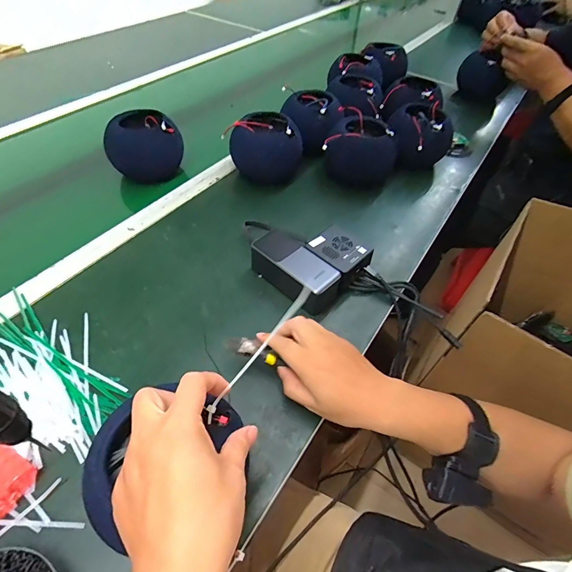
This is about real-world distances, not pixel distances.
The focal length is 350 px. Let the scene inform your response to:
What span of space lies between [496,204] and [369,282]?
723 mm

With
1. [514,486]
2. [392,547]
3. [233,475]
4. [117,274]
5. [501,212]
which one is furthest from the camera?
[501,212]

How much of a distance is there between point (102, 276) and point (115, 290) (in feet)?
0.125

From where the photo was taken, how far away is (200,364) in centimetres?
42.9

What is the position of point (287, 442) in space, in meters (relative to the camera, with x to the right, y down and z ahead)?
(0.002, 0.169, 0.379)

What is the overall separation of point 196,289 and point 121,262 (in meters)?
0.128

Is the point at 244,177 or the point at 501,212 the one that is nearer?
the point at 244,177

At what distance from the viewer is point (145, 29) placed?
1.361m

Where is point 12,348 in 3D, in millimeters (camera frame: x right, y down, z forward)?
(-326, 75, 419)

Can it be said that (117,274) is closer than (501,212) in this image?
Yes

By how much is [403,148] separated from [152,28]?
1.244 meters

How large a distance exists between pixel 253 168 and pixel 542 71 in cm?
74.3

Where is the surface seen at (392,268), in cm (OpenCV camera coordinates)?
(16.8, -2.8, 55.6)

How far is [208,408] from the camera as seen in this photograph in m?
0.295

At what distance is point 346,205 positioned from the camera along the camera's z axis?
0.647 meters

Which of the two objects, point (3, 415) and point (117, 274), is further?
point (117, 274)

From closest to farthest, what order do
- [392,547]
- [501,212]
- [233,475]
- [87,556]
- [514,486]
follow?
[233,475]
[87,556]
[514,486]
[392,547]
[501,212]

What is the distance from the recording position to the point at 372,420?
1.166 feet

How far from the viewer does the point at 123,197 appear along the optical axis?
2.289 feet

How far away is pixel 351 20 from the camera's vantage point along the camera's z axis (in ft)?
6.075

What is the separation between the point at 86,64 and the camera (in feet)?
3.831

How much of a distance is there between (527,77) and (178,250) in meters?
0.938

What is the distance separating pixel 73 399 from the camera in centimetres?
38.6
